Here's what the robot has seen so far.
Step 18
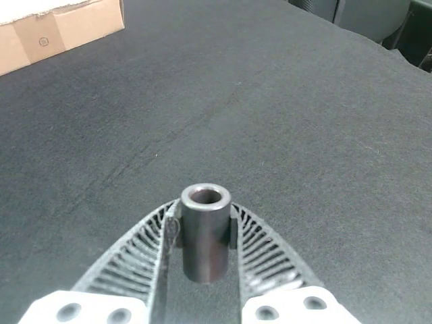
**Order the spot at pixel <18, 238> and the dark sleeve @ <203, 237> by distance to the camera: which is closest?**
The dark sleeve @ <203, 237> is closest.

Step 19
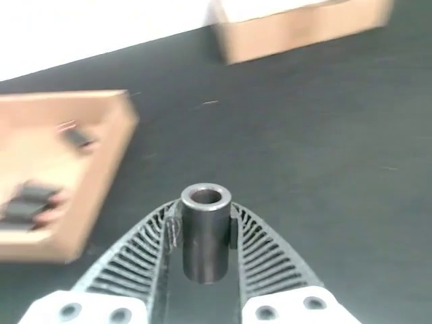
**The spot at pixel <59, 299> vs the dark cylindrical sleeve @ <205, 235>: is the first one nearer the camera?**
yes

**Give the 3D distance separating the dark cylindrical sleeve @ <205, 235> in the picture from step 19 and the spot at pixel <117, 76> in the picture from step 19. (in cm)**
Straight line: 38.7 cm.

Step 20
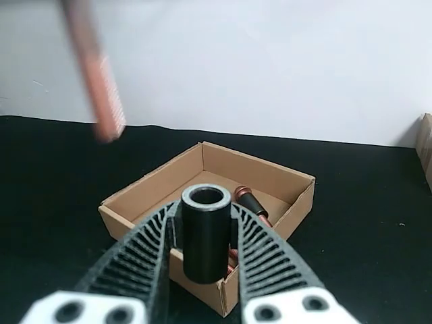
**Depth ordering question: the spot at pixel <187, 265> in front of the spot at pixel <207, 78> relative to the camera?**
yes

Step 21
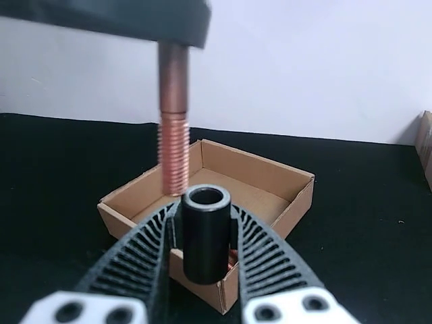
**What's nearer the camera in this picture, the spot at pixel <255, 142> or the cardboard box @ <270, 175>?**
The cardboard box @ <270, 175>.

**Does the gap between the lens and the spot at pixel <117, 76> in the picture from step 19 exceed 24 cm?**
yes

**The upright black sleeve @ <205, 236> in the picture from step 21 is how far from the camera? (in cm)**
The upright black sleeve @ <205, 236> in the picture from step 21 sits about 11.5 cm away.

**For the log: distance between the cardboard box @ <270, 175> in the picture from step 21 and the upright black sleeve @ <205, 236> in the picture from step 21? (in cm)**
Roughly 28.2 cm in a straight line.

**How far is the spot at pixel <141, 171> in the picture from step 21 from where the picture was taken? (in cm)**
The depth is 42.9 cm.

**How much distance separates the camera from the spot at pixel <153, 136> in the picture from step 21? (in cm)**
53.0 cm from the camera.

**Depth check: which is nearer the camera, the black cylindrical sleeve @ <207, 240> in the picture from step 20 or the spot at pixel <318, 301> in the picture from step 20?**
Pretty sure it's the spot at pixel <318, 301> in the picture from step 20.

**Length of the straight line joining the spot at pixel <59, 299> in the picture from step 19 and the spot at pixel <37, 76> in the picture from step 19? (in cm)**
Looks like 50.9 cm.

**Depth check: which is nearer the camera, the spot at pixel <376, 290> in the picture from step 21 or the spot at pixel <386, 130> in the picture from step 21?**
The spot at pixel <376, 290> in the picture from step 21 sits closer.

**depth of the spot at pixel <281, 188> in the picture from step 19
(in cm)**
27.0 cm, roughly.

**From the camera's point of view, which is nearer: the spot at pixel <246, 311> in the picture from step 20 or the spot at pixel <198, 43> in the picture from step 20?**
The spot at pixel <246, 311> in the picture from step 20, I think.

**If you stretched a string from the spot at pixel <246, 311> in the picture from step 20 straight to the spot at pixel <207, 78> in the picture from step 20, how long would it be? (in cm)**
48.0 cm or so.

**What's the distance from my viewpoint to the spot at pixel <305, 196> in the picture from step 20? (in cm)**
I'd estimate 34.4 cm.

